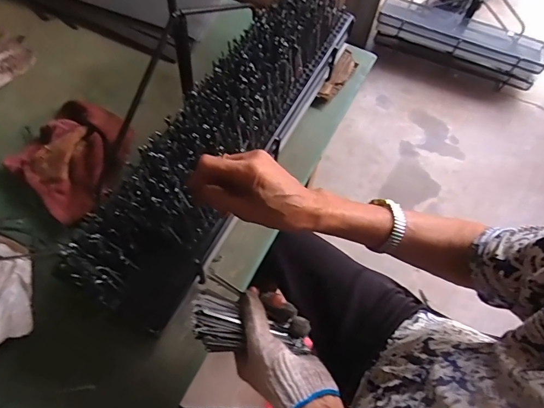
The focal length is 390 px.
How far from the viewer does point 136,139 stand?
64.5 cm

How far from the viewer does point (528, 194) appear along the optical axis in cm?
141.3

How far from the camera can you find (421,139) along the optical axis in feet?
4.70

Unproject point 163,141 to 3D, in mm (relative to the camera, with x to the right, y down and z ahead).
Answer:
(-139, -79, 500)

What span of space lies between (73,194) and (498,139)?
1.43m

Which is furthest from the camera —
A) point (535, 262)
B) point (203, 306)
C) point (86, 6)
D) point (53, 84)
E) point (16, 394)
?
point (86, 6)

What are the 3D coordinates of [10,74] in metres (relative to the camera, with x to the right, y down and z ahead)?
(-0.475, -0.234, 0.700)

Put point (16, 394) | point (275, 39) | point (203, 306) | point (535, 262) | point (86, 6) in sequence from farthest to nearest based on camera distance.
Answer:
point (86, 6)
point (275, 39)
point (16, 394)
point (203, 306)
point (535, 262)

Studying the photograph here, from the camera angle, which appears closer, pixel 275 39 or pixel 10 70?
pixel 275 39

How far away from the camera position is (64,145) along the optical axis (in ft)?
1.94

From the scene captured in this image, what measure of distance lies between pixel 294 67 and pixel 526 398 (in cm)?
48.8

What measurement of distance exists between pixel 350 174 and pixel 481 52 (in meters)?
0.68

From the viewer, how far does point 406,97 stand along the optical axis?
1479 mm

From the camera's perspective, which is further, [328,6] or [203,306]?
[328,6]

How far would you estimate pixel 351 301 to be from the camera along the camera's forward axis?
2.093 ft

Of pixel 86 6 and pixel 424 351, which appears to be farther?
pixel 86 6

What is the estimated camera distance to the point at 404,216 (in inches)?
17.45

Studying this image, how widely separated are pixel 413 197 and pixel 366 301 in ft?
2.80

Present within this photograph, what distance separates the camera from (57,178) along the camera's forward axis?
0.58 m

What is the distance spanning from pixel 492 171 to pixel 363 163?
46.0 centimetres

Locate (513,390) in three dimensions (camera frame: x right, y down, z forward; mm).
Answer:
(179, 138, 298)

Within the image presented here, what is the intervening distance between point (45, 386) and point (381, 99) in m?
1.36

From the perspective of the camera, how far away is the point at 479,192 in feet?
4.63
